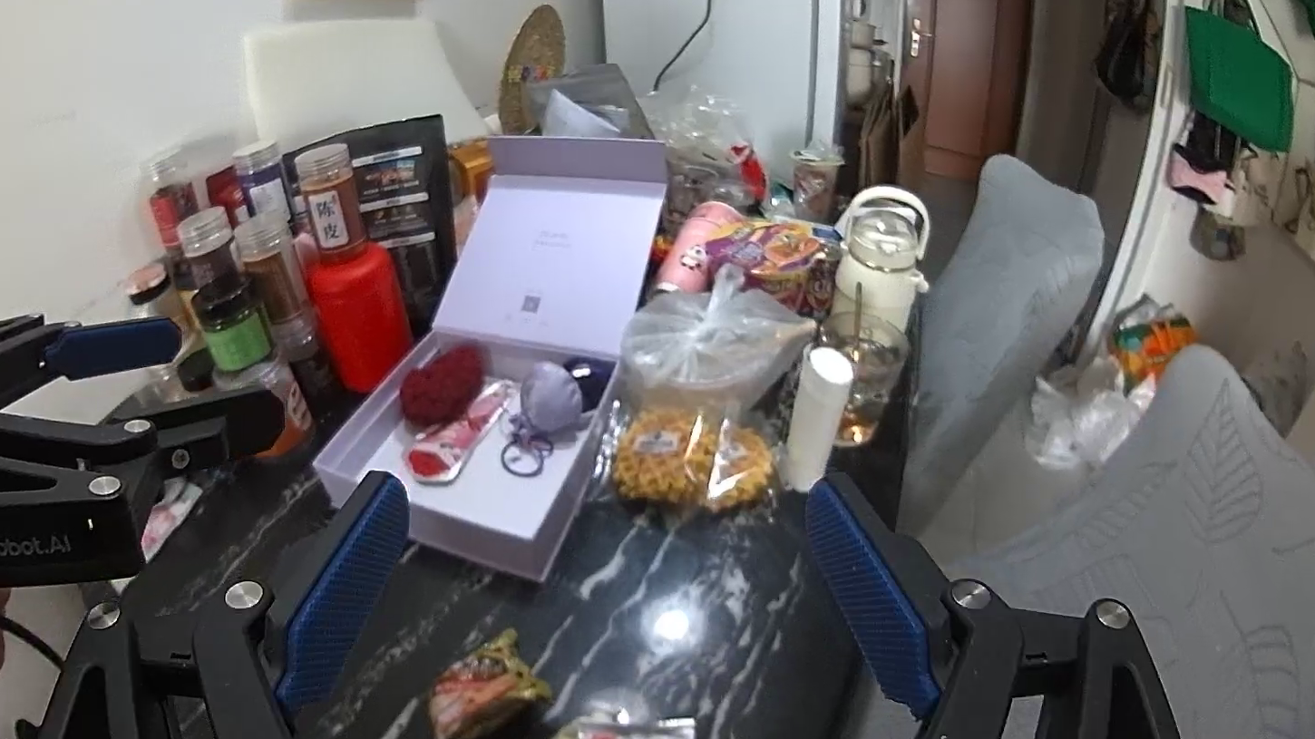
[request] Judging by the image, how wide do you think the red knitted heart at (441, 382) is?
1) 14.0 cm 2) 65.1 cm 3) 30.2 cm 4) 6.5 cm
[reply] 4) 6.5 cm
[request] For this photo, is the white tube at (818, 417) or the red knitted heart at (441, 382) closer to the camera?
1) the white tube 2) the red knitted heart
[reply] 1) the white tube
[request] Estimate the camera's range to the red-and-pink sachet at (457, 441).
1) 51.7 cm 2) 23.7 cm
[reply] 1) 51.7 cm
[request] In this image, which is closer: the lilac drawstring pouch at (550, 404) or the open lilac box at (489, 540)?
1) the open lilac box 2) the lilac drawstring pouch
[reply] 1) the open lilac box
